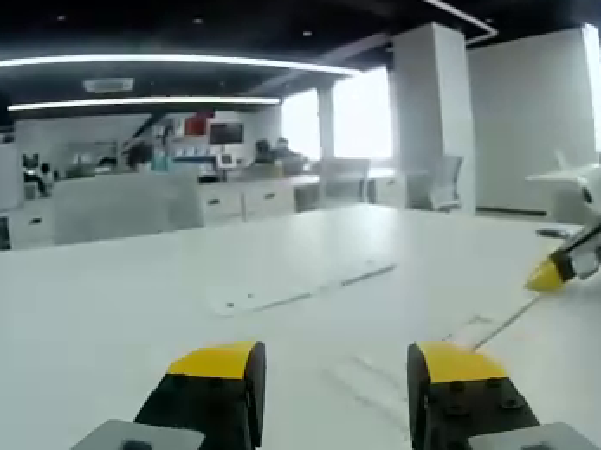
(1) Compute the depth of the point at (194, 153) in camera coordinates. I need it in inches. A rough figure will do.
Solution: about 200 in
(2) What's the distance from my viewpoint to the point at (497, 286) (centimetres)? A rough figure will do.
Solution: about 42 cm
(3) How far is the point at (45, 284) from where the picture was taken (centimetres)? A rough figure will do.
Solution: about 53 cm
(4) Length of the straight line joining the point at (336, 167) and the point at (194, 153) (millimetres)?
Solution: about 2973 mm
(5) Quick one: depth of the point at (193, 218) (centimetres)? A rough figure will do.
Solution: about 107 cm
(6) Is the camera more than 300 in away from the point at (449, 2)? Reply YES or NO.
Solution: NO
